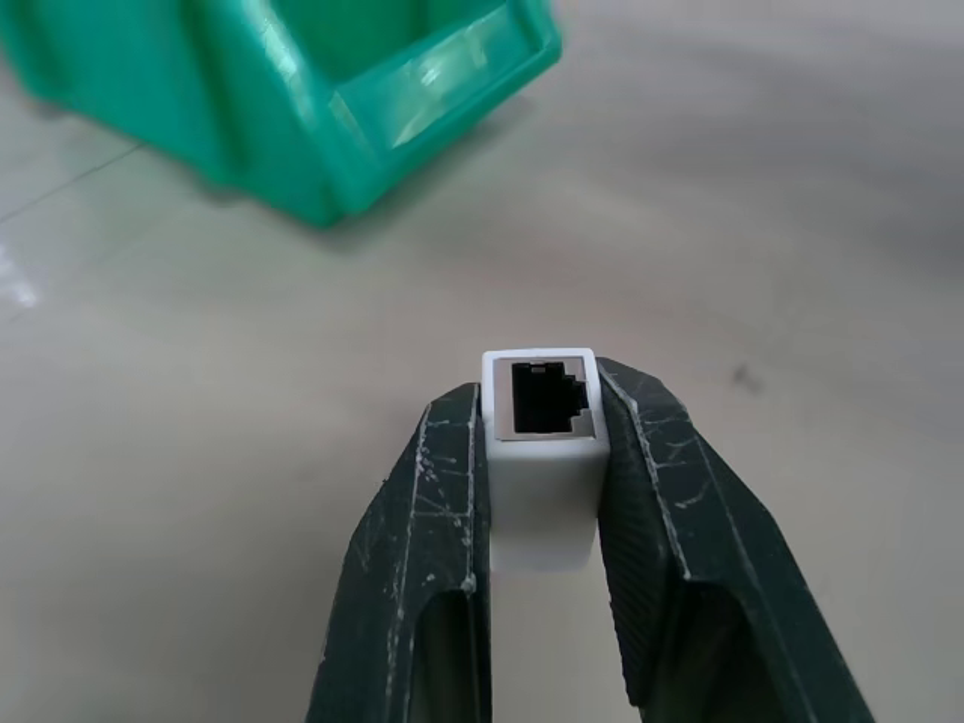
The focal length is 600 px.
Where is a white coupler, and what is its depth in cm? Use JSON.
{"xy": [539, 481], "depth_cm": 8.2}
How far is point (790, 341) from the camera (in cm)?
16.0
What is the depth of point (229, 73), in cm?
14.2
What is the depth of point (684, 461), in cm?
6.8
